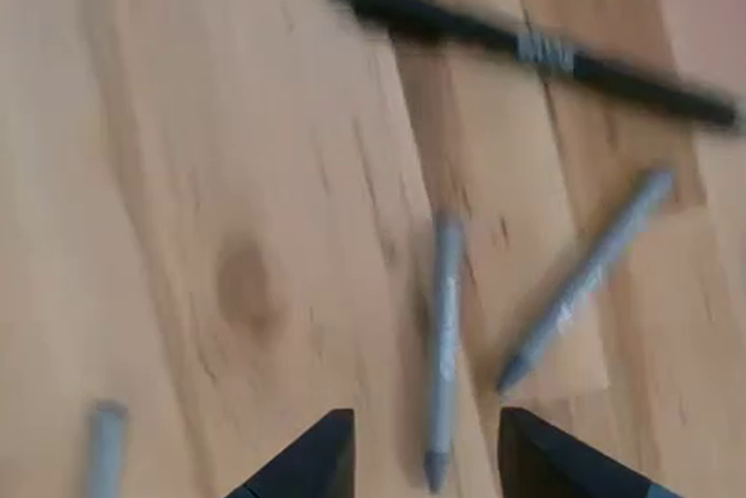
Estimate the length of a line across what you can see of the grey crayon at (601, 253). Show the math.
Real size: about 8.9 cm
Edge pixels: (497, 388), (667, 170)
Size in the image = sqrt((667 - 497)^2 + (388 - 170)^2) = 276 px
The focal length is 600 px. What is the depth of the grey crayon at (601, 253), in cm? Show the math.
Distance from the camera = focal length * real size / size in the image = 600 * 8.9 / 276 = 19.3 cm
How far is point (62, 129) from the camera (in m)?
0.198
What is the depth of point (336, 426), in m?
0.099
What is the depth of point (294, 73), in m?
0.197
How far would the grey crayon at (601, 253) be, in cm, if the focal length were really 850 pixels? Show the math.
Distance from the camera = focal length * real size / size in the image = 850 * 8.9 / 276 = 27.4 cm
